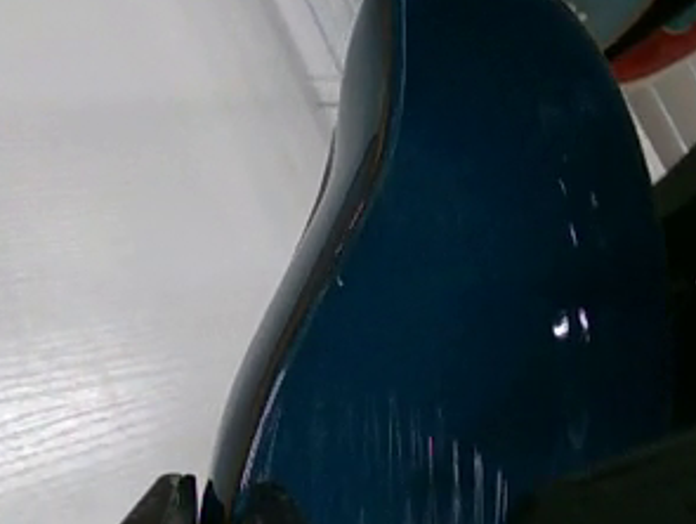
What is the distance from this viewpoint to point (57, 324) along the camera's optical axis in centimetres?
40.7

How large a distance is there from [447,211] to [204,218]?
31.6 cm

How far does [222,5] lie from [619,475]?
467 millimetres

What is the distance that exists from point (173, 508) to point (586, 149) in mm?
123

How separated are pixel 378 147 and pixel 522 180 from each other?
53 millimetres

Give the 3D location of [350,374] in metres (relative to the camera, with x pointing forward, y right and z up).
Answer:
(0.176, 0.000, -0.022)

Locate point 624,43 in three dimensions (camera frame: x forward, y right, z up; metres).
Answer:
(0.612, 0.169, 0.132)

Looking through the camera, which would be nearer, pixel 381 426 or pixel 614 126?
pixel 381 426

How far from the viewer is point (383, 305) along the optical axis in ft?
0.596

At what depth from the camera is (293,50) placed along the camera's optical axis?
0.602 meters

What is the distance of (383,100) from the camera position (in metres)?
0.156

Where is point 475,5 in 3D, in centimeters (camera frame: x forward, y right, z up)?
(18.0, 2.3, 4.6)

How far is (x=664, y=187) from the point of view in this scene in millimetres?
270

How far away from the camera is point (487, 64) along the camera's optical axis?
7.28 inches

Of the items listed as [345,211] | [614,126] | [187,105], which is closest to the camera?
[345,211]

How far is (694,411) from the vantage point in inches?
9.90

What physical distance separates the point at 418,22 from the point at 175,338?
0.293 metres

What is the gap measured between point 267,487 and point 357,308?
0.054 meters

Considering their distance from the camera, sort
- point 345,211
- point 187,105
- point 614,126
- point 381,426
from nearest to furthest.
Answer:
point 345,211, point 381,426, point 614,126, point 187,105

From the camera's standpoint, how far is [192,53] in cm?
54.7

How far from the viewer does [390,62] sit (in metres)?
0.160
